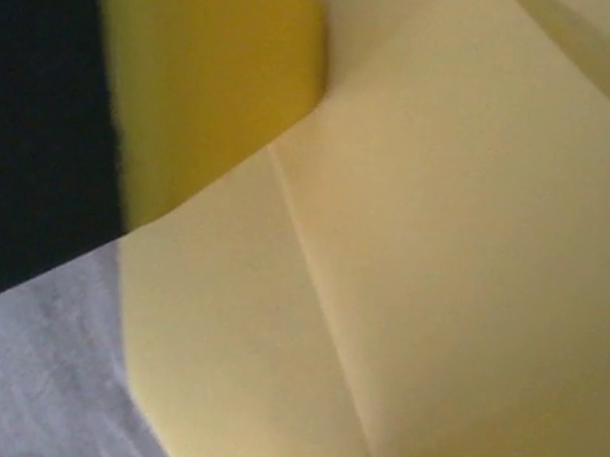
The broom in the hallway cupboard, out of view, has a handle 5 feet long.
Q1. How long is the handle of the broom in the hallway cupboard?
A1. The broom's handle is 5 feet long.

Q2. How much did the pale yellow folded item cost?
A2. Can't tell from the photo

Q3. Work out how far the spot near (509, 268) is from the camera's viewpoint. Use centimeters. No need to be exact. Tell me briefly.
A3. Maybe 8 cm.

Q4. Estimate the distance from the camera to point (312, 379). Use centimeters. No need to be exact. Answer in a sentence.
A4. Its depth is about 10 cm.

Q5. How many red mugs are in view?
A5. None

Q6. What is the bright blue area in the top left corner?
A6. The area in the top left corner is black, not blue, and it's unclear what it is.

Q7. Point (363, 132) from point (467, 443), distance (centimeters)? No need to be exact. Tell me briefly.
A7. Around 5 cm, point to point.

